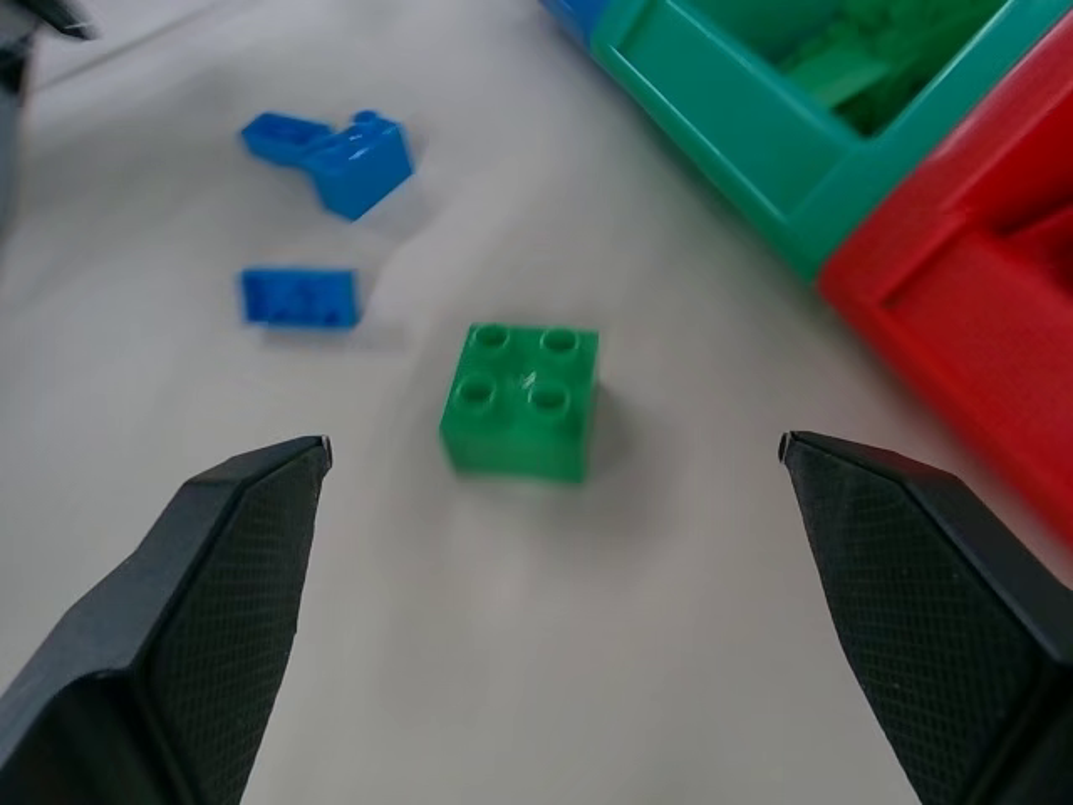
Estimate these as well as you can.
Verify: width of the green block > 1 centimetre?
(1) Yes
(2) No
1
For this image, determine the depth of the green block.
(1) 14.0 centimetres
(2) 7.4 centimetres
1
